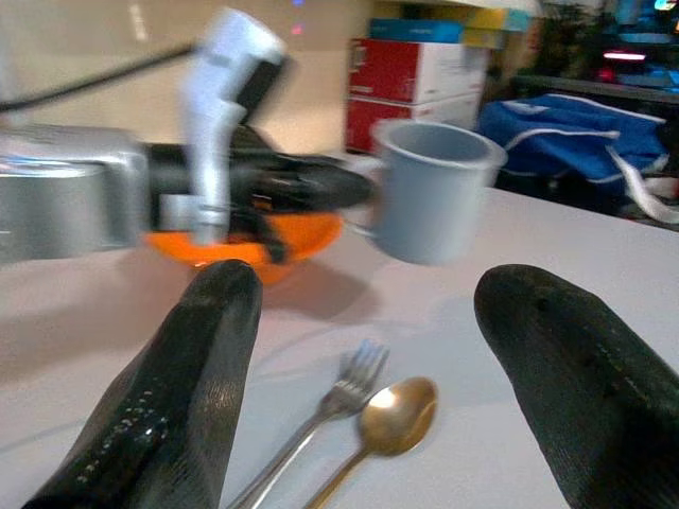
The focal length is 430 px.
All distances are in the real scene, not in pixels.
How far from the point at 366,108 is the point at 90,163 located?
28.11 inches

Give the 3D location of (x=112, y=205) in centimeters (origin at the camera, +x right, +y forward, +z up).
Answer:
(-10.8, 20.0, 2.2)

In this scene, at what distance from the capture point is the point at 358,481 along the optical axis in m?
0.235

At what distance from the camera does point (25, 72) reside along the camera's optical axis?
0.414m

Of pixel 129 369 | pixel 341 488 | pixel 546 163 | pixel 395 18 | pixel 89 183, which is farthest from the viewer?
pixel 395 18

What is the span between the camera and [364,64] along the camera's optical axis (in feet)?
2.681

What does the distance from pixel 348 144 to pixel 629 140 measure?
0.499 metres

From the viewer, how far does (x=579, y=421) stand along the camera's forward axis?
6.7 centimetres

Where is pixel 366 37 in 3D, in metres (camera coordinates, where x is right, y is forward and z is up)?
(0.049, 0.836, 0.418)

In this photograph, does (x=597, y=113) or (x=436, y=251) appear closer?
(x=436, y=251)

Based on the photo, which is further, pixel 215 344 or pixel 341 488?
pixel 341 488

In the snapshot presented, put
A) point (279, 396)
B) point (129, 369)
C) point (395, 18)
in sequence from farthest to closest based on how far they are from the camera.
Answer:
point (395, 18), point (279, 396), point (129, 369)

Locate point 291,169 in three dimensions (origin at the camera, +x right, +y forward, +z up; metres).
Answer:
(-0.029, 0.246, 0.047)

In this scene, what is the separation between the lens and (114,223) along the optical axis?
0.204 m

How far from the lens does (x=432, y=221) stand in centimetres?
27.7

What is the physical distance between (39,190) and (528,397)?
0.646 feet

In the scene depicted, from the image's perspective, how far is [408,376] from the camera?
0.306 metres

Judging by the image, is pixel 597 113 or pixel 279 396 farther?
pixel 597 113

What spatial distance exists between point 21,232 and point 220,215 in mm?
85

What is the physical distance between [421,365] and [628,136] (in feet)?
2.068

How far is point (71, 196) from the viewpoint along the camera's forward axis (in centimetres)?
18.6

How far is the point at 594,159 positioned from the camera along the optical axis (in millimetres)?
681

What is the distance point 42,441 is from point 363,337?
218mm
